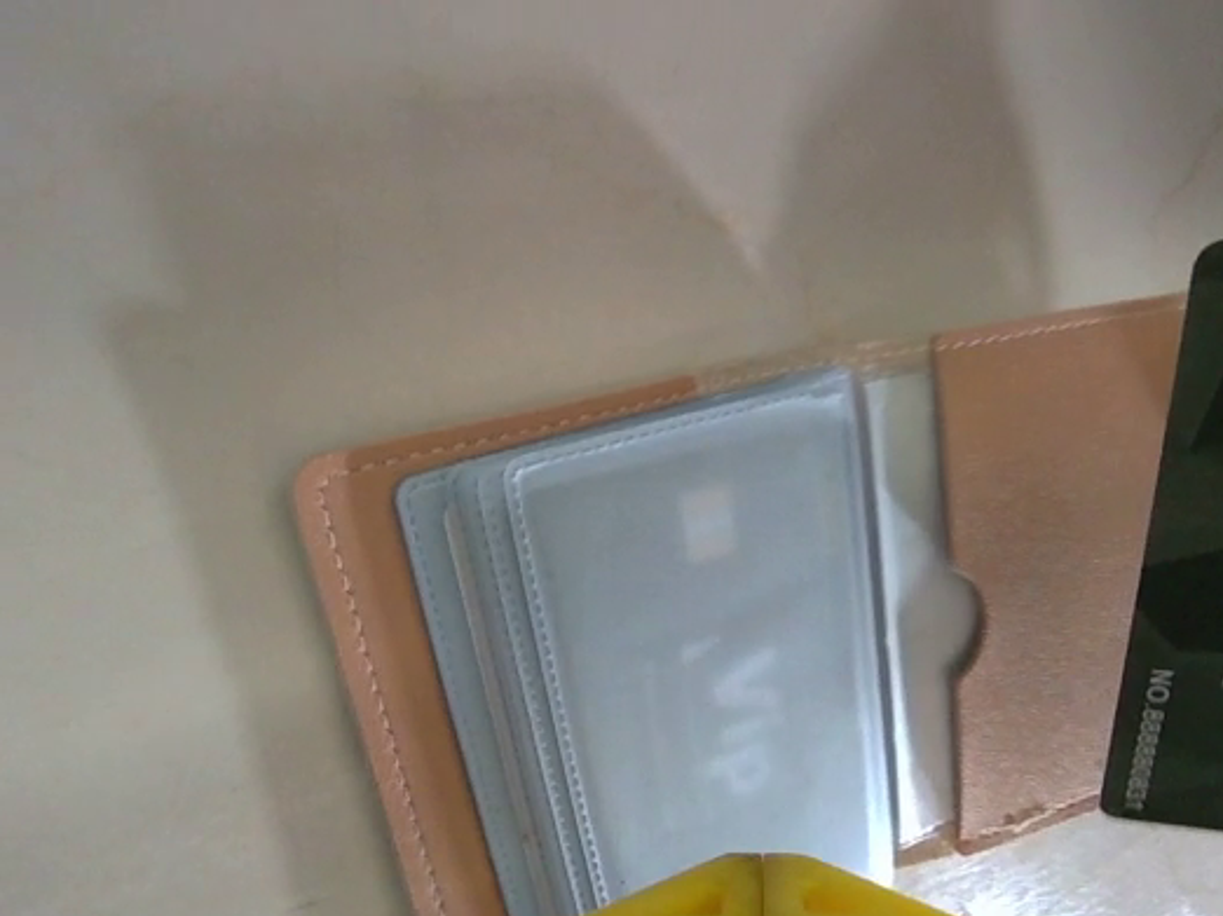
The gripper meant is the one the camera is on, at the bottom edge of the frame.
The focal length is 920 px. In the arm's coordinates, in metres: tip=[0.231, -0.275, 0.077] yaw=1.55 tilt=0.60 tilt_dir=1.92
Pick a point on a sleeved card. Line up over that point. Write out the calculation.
Sleeved card: at (699, 680)
Going straight down, the gripper lands at: (588, 740)
Gap right in the image ≈ 0.018 m
Gap up in the image ≈ 0.005 m
Image right, in the arm's axes = (cos(yaw), sin(yaw)) = (cos(1.55), sin(1.55)) = (0.021, 1.000)
Image up, in the arm's axes = (-sin(yaw), cos(yaw)) = (-1.000, 0.021)
Move = gap right * image right + gap up * image up = 0.018 * (0.021, 1.000) + 0.005 * (-1.000, 0.021) = (-0.005, 0.018) m
Target = tip + move = (0.231, -0.275) + (-0.005, 0.018) = (0.226, -0.257) m
Distance to move = sqrt((-0.005)^2 + 0.018^2) = 0.019 m
Lined up before moving (within 0.02 m)? 0.019 < 0.02, so yes
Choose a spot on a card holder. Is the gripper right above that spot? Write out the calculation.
Card holder: at (1048, 586)
Going straight down, the gripper lands at: (588, 740)
Gap right in the image ≈ 0.090 m
Gap up in the image ≈ 0.010 m
Image right, in the arm's axes = (cos(yaw), sin(yaw)) = (cos(1.55), sin(1.55)) = (0.021, 1.000)
Image up, in the arm's axes = (-sin(yaw), cos(yaw)) = (-1.000, 0.021)
Move = gap right * image right + gap up * image up = 0.090 * (0.021, 1.000) + 0.010 * (-1.000, 0.021) = (-0.008, 0.090) m
Target = tip + move = (0.231, -0.275) + (-0.008, 0.090) = (0.223, -0.185) m
Distance to move = sqrt((-0.008)^2 + 0.090^2) = 0.090 m
Lined up (within 0.02 m)? 0.090 >= 0.02, so no
